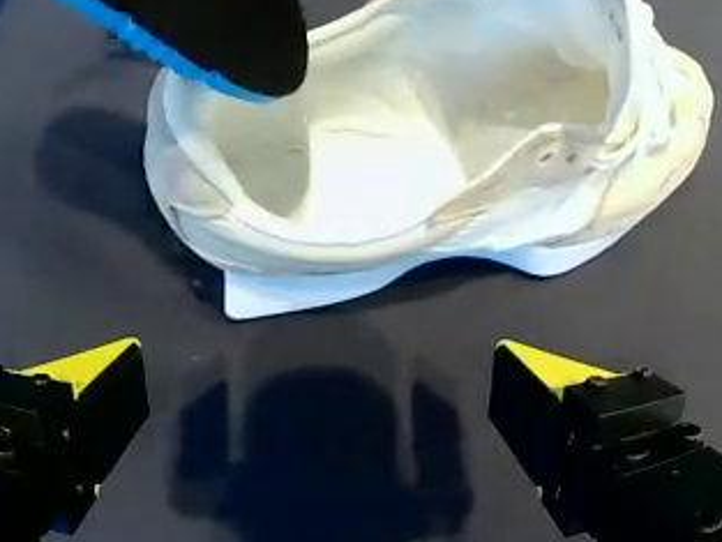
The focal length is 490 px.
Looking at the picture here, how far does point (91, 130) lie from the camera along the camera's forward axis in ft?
0.775

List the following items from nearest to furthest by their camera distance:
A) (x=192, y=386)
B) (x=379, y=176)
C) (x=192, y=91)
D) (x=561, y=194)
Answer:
(x=192, y=91)
(x=561, y=194)
(x=379, y=176)
(x=192, y=386)

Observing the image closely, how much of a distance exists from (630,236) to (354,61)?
0.184 metres

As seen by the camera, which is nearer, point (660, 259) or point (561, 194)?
point (561, 194)

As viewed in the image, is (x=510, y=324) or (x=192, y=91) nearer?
(x=192, y=91)

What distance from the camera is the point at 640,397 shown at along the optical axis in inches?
3.09

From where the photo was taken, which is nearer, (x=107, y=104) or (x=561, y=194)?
(x=561, y=194)

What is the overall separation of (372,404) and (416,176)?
0.105 m

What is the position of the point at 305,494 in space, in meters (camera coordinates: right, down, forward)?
(-0.023, 0.106, 0.209)

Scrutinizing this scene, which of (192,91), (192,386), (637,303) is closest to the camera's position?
(192,91)

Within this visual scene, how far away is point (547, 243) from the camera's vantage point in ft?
0.666

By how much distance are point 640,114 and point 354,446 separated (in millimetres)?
183

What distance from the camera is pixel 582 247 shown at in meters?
0.221

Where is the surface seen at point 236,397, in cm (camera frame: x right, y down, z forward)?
(-5.6, 6.1, 21.6)

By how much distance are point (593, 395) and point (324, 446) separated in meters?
0.156

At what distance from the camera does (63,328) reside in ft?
0.705

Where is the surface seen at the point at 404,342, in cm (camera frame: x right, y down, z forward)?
(2.1, 3.4, 22.7)

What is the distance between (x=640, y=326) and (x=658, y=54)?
141 millimetres

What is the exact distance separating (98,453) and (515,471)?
198 millimetres

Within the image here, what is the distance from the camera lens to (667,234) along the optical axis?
24.7 cm

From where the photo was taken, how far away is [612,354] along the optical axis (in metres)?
0.231

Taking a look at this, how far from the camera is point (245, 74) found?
98 mm

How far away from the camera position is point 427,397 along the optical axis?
222mm
